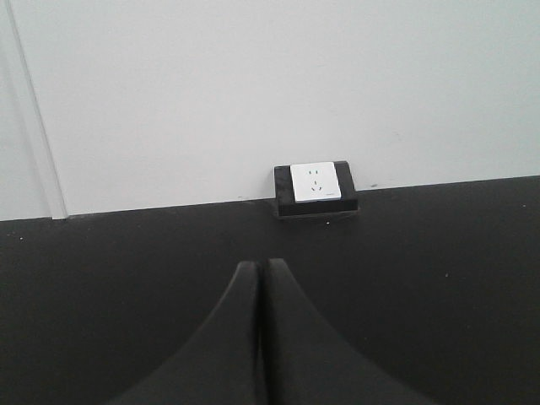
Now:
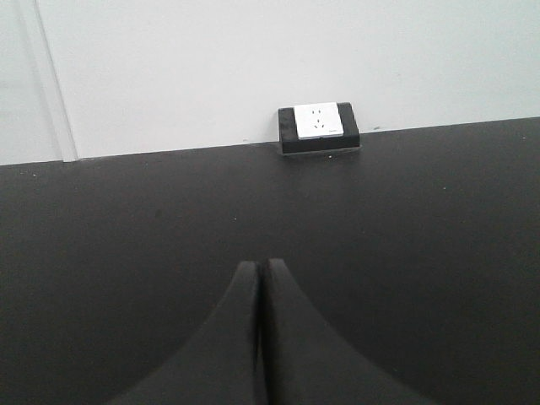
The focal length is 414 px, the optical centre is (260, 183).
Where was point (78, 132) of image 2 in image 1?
[67, 188]
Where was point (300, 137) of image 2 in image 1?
[297, 200]
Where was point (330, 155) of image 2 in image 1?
[328, 221]
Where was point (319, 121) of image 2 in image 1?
[316, 182]
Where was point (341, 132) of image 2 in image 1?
[338, 196]
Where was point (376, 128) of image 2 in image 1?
[374, 186]
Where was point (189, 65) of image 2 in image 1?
[183, 123]
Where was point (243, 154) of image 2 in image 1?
[238, 216]
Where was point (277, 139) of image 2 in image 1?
[273, 197]
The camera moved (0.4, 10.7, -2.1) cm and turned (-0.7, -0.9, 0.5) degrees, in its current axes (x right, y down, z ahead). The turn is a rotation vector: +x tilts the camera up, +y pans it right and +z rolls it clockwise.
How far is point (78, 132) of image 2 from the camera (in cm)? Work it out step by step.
In image 1: (67, 188)
Lens distortion: small
Corrected for the turn = (67, 188) rotated by (0.7, 0.9, -0.5) degrees = (75, 185)
Parallax in y = 185 - 132 = 53 px
Pixels from centre = 185 - 183 = 2 px
Depth = (focal length × move down - pixels from centre × move ahead) / parallax = (414 × 10.7 - 2 × (-2.1)) / 53 = (4429.8 - (-4.2)) / 53 = 4434 / 53 = 83.7 cm
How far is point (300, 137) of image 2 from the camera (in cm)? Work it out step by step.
In image 1: (297, 200)
Lens distortion: small
Corrected for the turn = (297, 200) rotated by (0.7, 0.9, -0.5) degrees = (304, 195)
Parallax in y = 195 - 137 = 58 px
Pixels from centre = 195 - 183 = 12 px
Depth = (focal length × move down - pixels from centre × move ahead) / parallax = (414 × 10.7 - 12 × (-2.1)) / 58 = (4429.8 - (-25.2)) / 58 = 4455 / 58 = 76.8 cm
